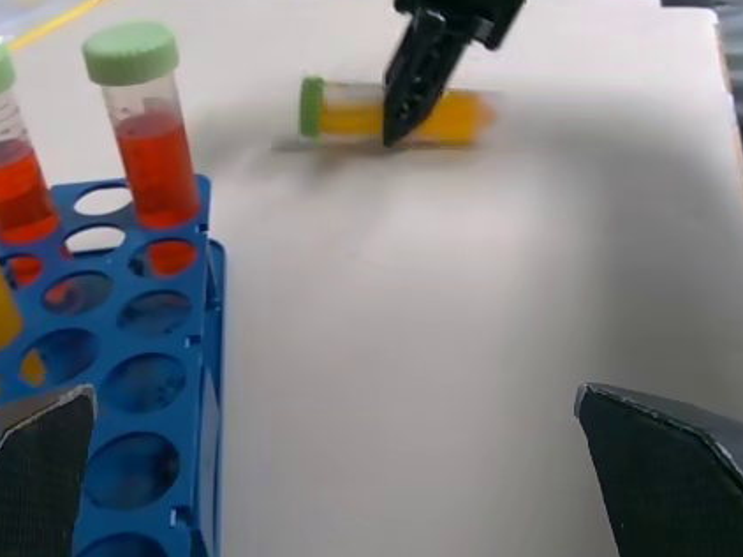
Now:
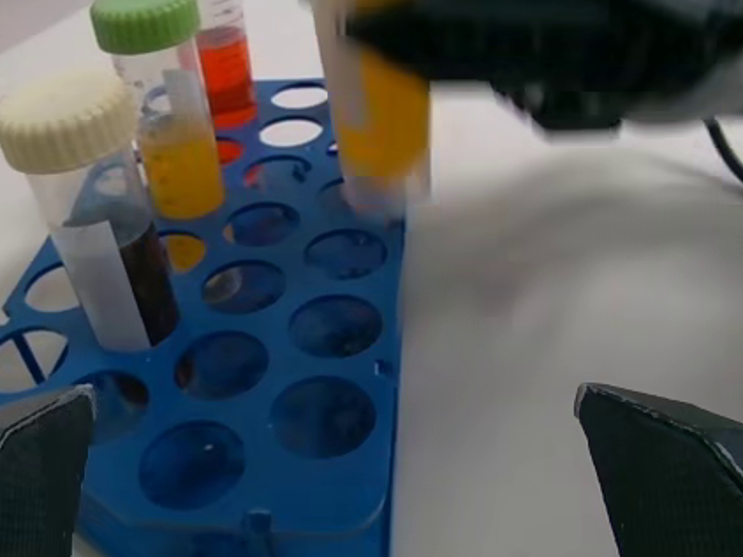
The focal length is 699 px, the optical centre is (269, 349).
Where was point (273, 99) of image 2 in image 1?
[75, 205]
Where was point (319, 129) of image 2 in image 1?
[123, 236]
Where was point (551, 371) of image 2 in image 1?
[366, 466]
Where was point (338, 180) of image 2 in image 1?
[144, 295]
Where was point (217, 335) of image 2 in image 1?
hidden
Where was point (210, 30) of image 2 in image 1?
out of view
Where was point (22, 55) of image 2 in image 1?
out of view
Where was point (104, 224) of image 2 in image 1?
out of view
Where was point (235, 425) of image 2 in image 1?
out of view
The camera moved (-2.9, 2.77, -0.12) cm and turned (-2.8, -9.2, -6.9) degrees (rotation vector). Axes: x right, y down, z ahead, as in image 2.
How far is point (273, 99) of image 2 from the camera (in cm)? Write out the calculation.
Same point in image 1: (75, 205)
Lens distortion: small
Corrected for the turn = (75, 205) rotated by (2.8, 9.2, 6.9) degrees = (210, 158)
Parallax in x = 210 - 273 = -63 px
Pixels from centre = 210 - 269 = -59 px
Depth = (focal length · move right - pixels from centre · move ahead) / parallax = (699 · (-2.9) - (-59) · (-0.12)) / (-63) = (-2027.1 - 7.08) / (-63) = -2034.18 / (-63) = 32.3 cm
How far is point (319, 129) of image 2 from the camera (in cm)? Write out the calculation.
Same point in image 1: (123, 236)
Lens distortion: small
Corrected for the turn = (123, 236) rotated by (2.8, 9.2, 6.9) degrees = (253, 193)
Parallax in x = 253 - 319 = -66 px
Pixels from centre = 253 - 269 = -16 px
Depth = (focal length · move right - pixels from centre · move ahead) / parallax = (699 · (-2.9) - (-16) · (-0.12)) / (-66) = (-2027.1 - 1.92) / (-66) = -2029.02 / (-66) = 30.7 cm
